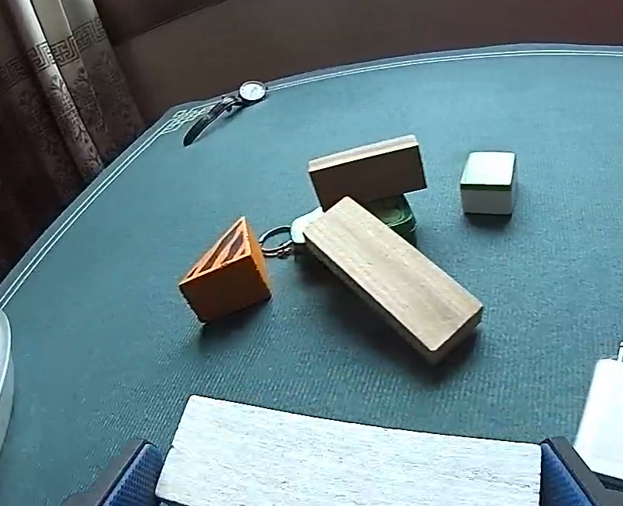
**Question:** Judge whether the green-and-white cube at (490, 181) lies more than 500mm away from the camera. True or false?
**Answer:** False.

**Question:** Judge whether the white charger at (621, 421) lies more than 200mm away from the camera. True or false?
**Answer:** False.

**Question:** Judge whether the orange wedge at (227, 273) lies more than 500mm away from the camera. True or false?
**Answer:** False.

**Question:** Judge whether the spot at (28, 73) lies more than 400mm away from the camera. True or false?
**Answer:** True.

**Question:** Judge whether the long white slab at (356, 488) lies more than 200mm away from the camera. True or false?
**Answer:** False.

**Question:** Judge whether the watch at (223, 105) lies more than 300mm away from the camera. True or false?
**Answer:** True.

